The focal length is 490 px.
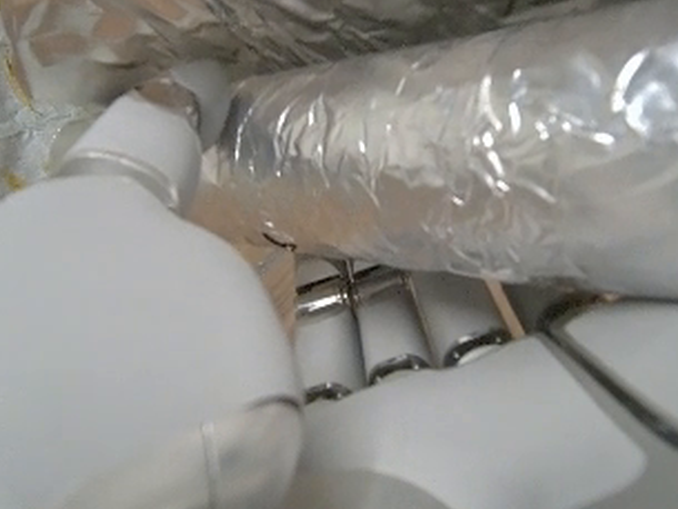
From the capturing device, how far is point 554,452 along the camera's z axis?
0.056 meters

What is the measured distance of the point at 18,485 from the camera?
0.137ft

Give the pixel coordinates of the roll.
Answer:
(639, 125)

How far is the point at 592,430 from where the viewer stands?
0.187ft

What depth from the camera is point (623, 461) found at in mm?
54

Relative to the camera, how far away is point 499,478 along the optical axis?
0.180 ft

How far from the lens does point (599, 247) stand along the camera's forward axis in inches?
2.61

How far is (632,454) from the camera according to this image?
5.4 centimetres
